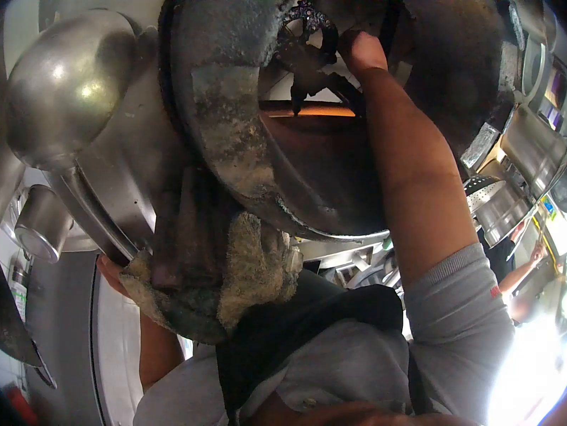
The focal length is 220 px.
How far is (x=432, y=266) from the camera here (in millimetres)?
154

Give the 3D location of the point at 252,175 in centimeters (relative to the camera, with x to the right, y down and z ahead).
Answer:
(-2.2, -2.7, 15.5)

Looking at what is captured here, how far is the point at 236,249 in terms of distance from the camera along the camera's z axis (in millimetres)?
185

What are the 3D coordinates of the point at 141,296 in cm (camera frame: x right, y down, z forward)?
(-13.4, 8.1, 16.4)

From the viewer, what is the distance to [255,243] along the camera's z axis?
0.678ft

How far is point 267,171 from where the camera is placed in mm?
158

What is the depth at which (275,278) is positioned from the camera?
20.5 centimetres

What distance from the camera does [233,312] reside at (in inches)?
7.98

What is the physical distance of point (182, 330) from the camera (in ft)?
0.589

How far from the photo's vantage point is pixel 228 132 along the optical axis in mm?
127

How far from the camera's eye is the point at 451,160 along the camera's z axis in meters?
0.186
